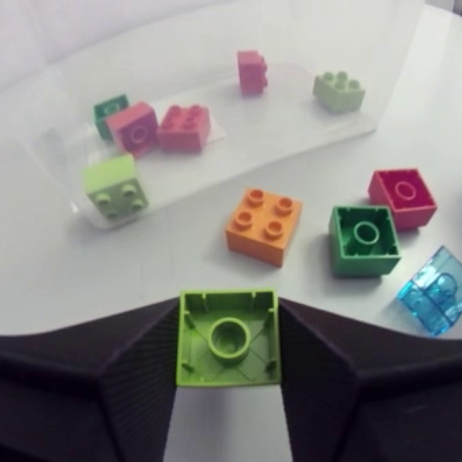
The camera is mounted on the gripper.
Find the true width of the orange brick at (263, 220). Give it in cm. Roughly is fine.
3 centimetres or so.
Tell me how far into the scene the green brick at (228, 326) sits, measured from the camera. Give it in cm. Roughly is fine.
9 centimetres from the camera.
What is the depth value of the orange brick at (263, 220) in cm? Roughly is fine.
16 centimetres from the camera.
what is distance of the red duplo brick at (184, 127) to the camera
Give it in cm. Roughly is fine.
Roughly 15 centimetres.
